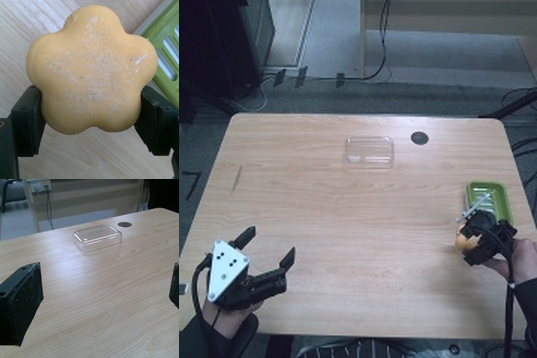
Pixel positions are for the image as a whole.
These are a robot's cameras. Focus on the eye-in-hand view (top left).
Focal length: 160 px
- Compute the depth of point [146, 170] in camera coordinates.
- Maybe 7.2in.
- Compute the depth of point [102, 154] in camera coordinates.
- Maybe 6.6in.
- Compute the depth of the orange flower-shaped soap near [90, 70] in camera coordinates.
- Maybe 2.9in.
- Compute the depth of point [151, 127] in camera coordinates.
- Maybe 3.1in.
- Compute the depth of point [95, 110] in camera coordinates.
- Maybe 3.0in.
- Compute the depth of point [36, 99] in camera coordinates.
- Maybe 3.0in.
